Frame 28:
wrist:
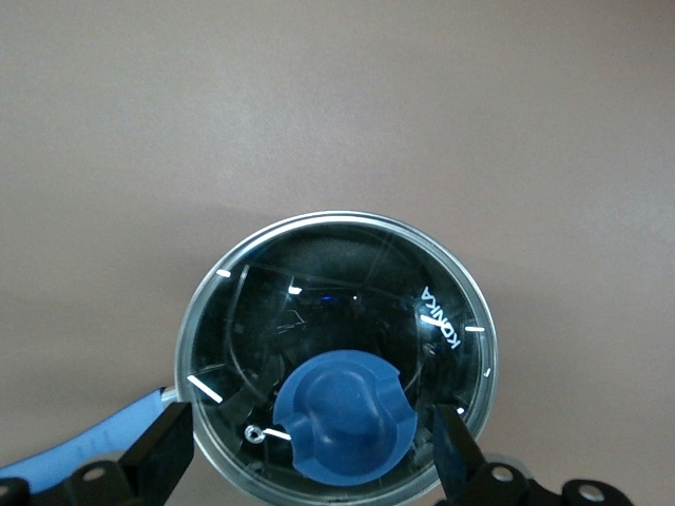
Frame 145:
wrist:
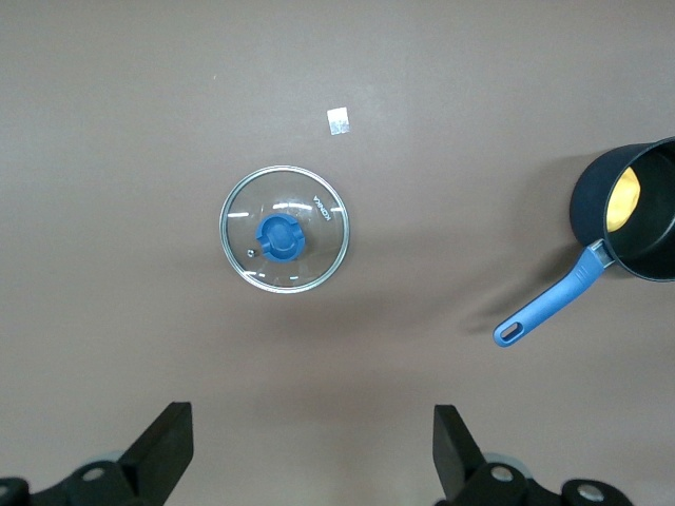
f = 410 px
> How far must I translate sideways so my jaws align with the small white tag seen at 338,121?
0.6 cm to the right
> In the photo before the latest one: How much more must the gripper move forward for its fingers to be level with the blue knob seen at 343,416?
approx. 0.9 cm
